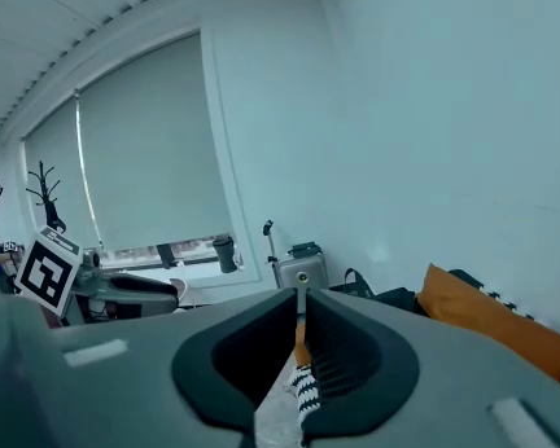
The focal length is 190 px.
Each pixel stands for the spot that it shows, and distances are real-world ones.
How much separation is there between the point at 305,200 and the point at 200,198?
941 mm

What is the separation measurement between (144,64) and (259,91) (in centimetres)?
136.1

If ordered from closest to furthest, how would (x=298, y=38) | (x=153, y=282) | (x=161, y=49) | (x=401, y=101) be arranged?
(x=153, y=282), (x=401, y=101), (x=298, y=38), (x=161, y=49)

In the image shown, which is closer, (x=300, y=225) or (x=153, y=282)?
(x=153, y=282)

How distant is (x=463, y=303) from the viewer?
420 millimetres

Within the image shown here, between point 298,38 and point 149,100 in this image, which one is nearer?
point 298,38

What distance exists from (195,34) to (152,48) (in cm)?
47.5

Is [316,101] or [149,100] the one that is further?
[149,100]

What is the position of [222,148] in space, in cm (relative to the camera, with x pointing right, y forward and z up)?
(-45.0, 141.0, 56.7)

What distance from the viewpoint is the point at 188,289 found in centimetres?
179.0

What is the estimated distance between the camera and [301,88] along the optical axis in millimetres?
1242

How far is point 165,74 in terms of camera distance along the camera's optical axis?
4.645 feet

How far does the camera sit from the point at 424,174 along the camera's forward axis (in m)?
0.695

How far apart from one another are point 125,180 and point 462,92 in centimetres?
256.4

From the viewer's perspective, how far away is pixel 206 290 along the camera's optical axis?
177.6 centimetres

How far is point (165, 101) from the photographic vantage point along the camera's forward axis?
149.1 cm

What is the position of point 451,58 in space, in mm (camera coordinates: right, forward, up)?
(539, 348, 518)

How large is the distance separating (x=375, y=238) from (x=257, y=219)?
3.080 feet

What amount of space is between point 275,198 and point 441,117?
117.8 cm

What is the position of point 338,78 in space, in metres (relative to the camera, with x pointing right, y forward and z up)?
(0.427, 1.193, 1.099)

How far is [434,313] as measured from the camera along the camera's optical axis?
19.68 inches

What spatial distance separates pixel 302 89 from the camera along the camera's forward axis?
1244 mm

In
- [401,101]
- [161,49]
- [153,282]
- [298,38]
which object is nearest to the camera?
[153,282]
